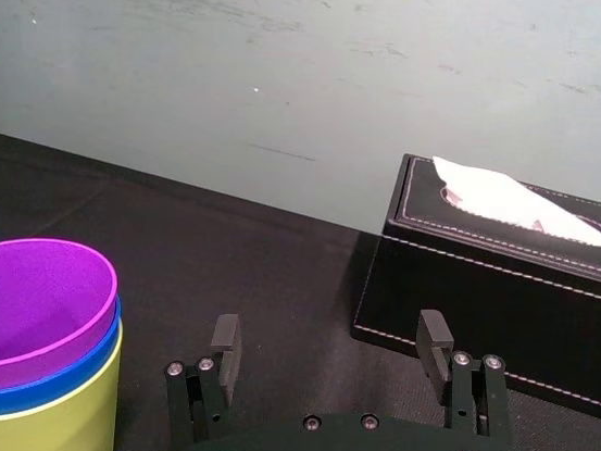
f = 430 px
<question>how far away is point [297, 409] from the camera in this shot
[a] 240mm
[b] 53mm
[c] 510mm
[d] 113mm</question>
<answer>a</answer>
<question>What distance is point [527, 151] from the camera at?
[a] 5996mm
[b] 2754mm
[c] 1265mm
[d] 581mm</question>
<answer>d</answer>
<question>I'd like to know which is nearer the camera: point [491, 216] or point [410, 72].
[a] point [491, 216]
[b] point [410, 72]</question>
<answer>a</answer>
